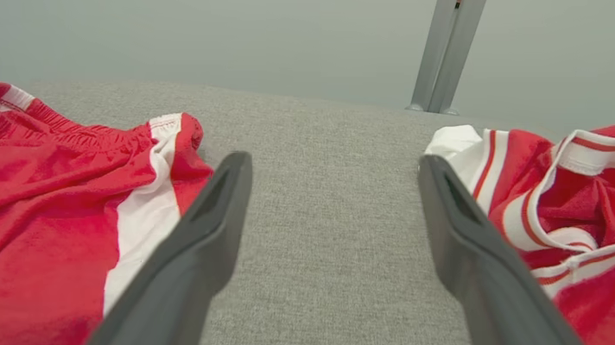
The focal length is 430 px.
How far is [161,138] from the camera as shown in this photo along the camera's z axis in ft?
0.94

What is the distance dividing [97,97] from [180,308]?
38.3 centimetres

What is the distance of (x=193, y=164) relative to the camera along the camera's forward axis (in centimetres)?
28.2

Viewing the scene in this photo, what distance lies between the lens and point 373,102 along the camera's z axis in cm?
74.9

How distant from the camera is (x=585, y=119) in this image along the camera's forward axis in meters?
0.74

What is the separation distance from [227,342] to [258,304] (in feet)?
0.08

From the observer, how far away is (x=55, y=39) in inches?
27.93

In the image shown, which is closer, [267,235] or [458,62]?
[267,235]

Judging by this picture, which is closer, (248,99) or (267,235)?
(267,235)

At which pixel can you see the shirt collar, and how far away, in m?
(589, 193), 0.214 m

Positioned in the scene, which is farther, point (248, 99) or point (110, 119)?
point (248, 99)

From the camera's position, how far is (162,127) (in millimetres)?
291

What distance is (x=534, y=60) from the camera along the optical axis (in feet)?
2.26

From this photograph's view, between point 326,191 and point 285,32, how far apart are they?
0.46 metres

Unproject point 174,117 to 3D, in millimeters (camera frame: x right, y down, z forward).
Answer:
(-92, -38, 295)

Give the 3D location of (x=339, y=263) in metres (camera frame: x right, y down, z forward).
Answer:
(0.019, 0.053, 0.248)

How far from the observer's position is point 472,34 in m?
0.67

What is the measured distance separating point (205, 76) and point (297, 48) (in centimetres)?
17.1
